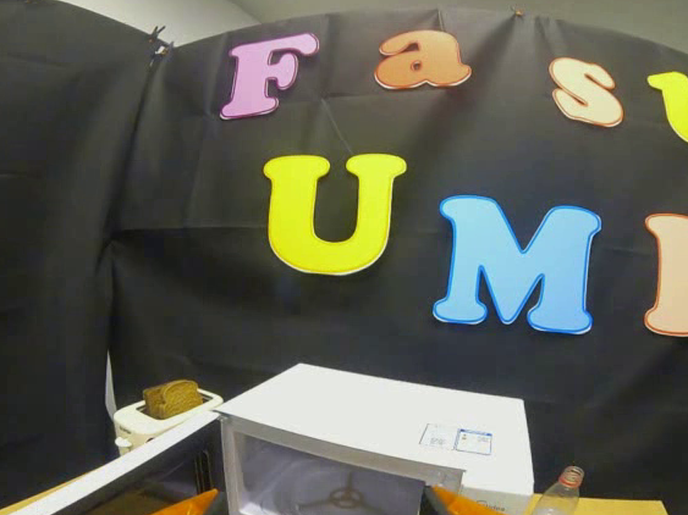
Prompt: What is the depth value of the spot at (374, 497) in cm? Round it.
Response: 51cm

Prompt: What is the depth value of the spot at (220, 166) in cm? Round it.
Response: 99cm

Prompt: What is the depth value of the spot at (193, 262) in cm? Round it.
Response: 97cm

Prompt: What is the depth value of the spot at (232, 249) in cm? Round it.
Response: 95cm

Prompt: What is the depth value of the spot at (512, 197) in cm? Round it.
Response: 76cm

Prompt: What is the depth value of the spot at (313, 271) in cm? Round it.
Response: 87cm

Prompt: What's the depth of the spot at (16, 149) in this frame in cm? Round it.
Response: 89cm

